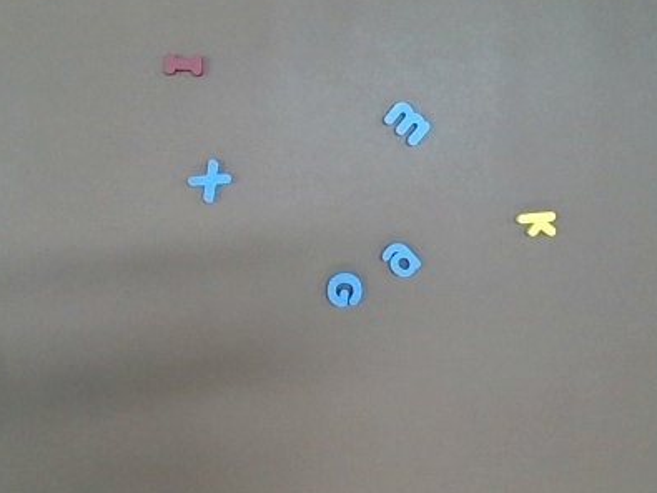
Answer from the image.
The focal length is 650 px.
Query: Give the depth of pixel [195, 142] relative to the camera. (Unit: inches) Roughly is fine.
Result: 22 in
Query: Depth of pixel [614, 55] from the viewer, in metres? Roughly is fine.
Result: 0.57 m
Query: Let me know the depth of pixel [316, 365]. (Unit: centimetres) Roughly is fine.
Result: 59 cm
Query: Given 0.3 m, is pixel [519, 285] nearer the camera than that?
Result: no
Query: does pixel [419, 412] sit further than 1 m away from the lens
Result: no
